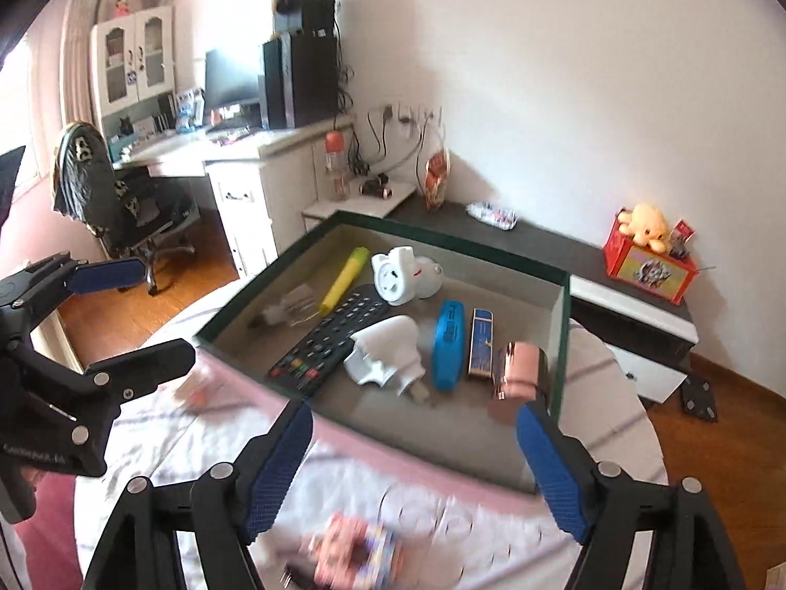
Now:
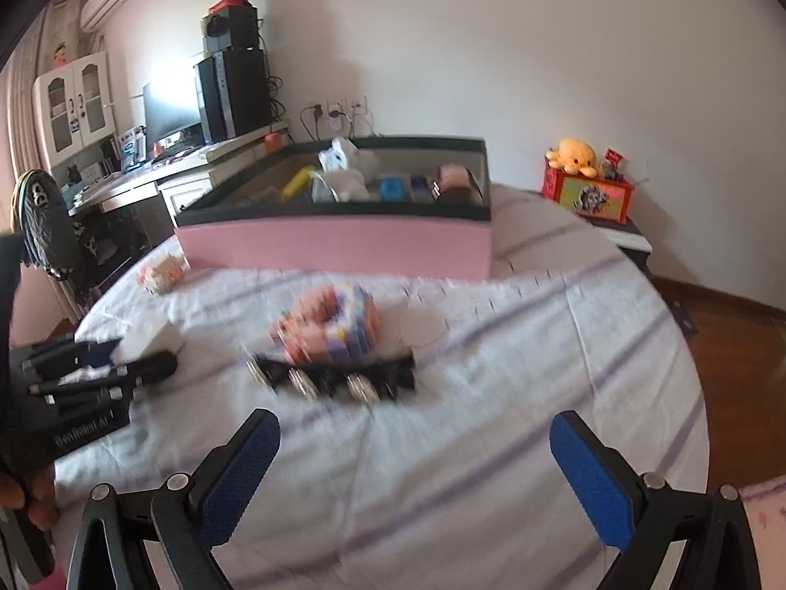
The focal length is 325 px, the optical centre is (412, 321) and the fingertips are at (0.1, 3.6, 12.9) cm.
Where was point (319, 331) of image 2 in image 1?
[346, 579]
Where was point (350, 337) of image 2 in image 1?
[373, 587]
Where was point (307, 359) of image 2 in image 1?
[334, 587]
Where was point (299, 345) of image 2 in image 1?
[328, 581]
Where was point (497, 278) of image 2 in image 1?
[525, 514]
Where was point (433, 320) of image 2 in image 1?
[451, 565]
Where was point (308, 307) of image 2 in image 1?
[340, 551]
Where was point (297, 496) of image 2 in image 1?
out of view
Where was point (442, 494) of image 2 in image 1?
out of view
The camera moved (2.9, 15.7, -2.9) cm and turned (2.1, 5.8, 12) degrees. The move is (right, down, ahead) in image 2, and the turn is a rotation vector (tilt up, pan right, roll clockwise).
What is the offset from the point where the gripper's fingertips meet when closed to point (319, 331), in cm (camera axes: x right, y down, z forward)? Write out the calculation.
Match in image 1: (346, 579)
Lens distortion: too large to triangulate
Depth ≈ 16.4 cm
Right of the camera = (x - centre x) * depth / focal length = (319 - 412) * 16.4 / 325 = -4.7 cm
Down from the camera = (y - centre y) * depth / focal length = (331 - 321) * 16.4 / 325 = 0.5 cm
From the fingertips = (right, down, depth) - fingertips = (-4.7, 0.5, 16.4) - (0.1, 3.6, 12.9) = (-4.8, -3.1, 3.5) cm
If I closed now, would that point be between the fingertips? no
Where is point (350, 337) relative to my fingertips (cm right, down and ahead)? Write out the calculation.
Match in image 1: (373, 587)
Lens distortion: too large to triangulate
Depth ≈ 16.3 cm
Right of the camera = (x - centre x) * depth / focal length = (350 - 412) * 16.3 / 325 = -3.1 cm
Down from the camera = (y - centre y) * depth / focal length = (337 - 321) * 16.3 / 325 = 0.8 cm
From the fingertips = (right, down, depth) - fingertips = (-3.1, 0.8, 16.3) - (0.1, 3.6, 12.9) = (-3.2, -2.8, 3.4) cm
If I closed now, would that point be between the fingertips? no
